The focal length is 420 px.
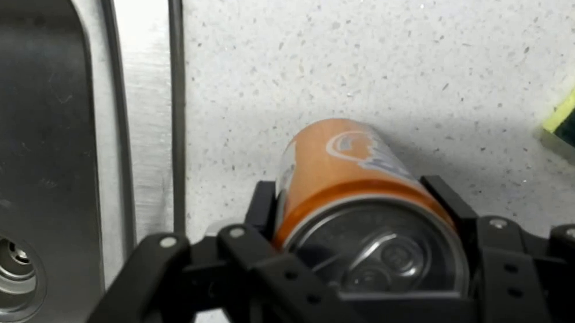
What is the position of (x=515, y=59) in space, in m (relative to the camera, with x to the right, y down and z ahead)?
(0.110, -0.049, 0.209)

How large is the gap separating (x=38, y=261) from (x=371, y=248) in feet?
1.299

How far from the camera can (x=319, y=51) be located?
20.9cm

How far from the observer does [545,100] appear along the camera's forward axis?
215 millimetres

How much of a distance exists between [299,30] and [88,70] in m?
0.113

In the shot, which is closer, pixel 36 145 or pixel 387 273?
pixel 387 273

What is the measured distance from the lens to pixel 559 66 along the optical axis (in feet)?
0.687

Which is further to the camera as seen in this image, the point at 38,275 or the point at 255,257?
the point at 38,275

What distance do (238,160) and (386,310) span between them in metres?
0.148

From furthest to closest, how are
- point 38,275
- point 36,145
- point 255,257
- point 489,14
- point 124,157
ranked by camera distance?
point 38,275 → point 36,145 → point 124,157 → point 489,14 → point 255,257

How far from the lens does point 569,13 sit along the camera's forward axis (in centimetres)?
20.2

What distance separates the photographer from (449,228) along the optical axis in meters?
0.128

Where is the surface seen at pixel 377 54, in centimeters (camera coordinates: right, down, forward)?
(4.4, -5.3, 20.9)

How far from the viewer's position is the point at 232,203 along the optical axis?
0.235 metres

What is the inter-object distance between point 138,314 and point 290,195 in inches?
2.68

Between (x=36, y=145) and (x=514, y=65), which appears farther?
(x=36, y=145)

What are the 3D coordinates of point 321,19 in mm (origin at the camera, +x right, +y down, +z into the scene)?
(16, -69, 204)

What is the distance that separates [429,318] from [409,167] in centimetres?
14.4

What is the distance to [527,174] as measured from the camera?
22.7cm

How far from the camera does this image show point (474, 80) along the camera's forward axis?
0.212m

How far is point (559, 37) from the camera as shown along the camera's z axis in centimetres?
20.5

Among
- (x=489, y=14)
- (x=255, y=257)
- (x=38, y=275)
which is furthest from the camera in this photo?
(x=38, y=275)
